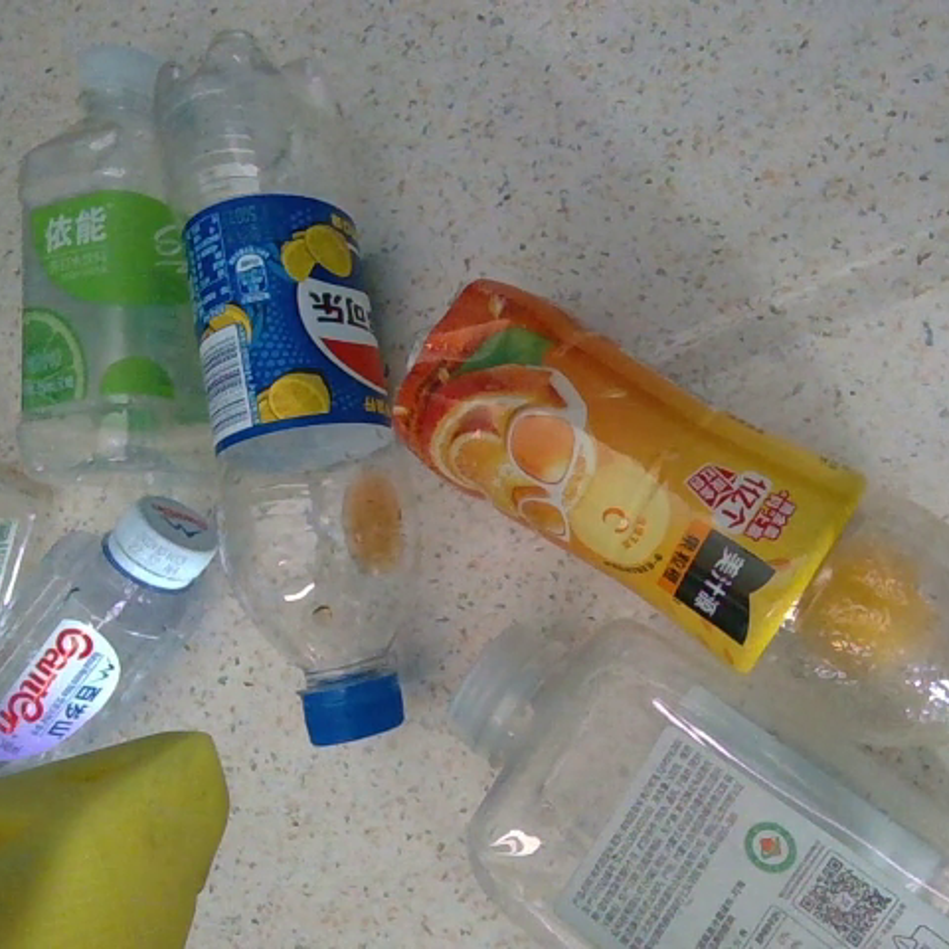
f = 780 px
With y measured downward from the top of the image, whose center has the higher y number, the green-labelled bottle seen at (93, 299) or the small pink-lettered bottle seen at (76, 663)?
A. the green-labelled bottle B. the small pink-lettered bottle
B
To make the orange-and-yellow bottle seen at (627, 495)'s bounding box enclose the blue-labelled bottle seen at (295, 356) as well, do you extend it on the right or left side?
A. right B. left
B
Does nudging the small pink-lettered bottle seen at (76, 663) on its left side, as the camera sees it, move it farther or closer, relative to the blue-labelled bottle seen at (295, 356)?
A. closer B. farther
A
Trimming one side off the image so that the small pink-lettered bottle seen at (76, 663) stays in, which side goes, the right or left?
A. left B. right
B
To move the view from the green-labelled bottle seen at (93, 299) over to the orange-and-yellow bottle seen at (627, 495), should the frame pan left or right?
A. right B. left
A
